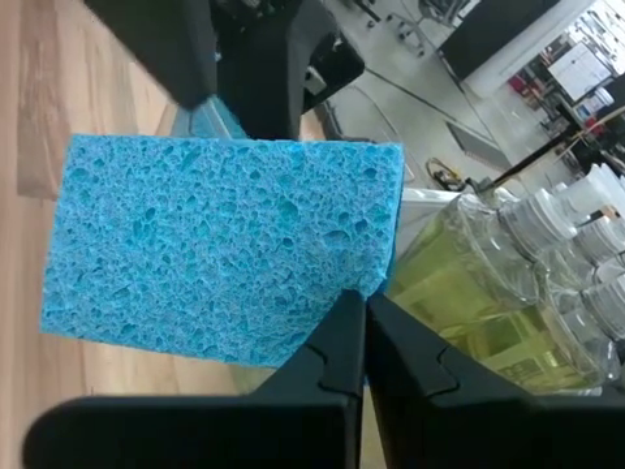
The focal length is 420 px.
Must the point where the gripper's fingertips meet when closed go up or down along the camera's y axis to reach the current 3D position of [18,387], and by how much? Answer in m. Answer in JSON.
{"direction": "down", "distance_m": 0.058}

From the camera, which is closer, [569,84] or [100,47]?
[100,47]

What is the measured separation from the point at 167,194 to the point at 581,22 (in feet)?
17.76

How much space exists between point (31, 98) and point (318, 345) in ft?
1.13

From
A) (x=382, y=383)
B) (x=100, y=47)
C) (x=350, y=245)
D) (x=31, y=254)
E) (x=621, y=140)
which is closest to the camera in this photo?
(x=382, y=383)

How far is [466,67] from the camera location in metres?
4.83

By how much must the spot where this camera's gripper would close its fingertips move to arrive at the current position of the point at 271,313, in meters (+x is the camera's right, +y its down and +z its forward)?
(-0.024, 0.002, 0.007)

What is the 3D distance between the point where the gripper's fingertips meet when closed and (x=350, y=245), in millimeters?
17

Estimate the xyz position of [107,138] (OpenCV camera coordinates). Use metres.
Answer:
(-0.066, -0.031, 0.137)

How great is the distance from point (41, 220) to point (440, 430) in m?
0.29

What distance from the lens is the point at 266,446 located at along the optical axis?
0.04 meters

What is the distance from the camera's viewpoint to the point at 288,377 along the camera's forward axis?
65 millimetres

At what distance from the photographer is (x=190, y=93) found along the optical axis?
0.13m

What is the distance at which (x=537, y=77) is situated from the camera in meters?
4.61

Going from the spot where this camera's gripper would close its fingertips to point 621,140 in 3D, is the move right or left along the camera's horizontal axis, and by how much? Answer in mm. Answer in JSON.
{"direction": "right", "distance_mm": 2176}

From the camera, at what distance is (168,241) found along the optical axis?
0.418 ft

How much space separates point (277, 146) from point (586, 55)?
17.175ft

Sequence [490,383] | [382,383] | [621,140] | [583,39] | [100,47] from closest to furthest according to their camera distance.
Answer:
[490,383], [382,383], [100,47], [621,140], [583,39]

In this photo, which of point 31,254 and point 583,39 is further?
point 583,39

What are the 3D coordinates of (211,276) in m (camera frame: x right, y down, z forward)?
(-0.029, 0.012, 0.123)

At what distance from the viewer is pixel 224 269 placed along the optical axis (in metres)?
0.12

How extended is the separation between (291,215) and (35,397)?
0.622ft

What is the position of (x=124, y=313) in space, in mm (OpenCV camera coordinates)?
(-56, 24, 128)

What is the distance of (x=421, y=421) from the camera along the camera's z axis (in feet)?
0.21

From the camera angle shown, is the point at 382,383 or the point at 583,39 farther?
the point at 583,39

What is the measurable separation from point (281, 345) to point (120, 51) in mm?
407

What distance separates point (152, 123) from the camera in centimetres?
38.7
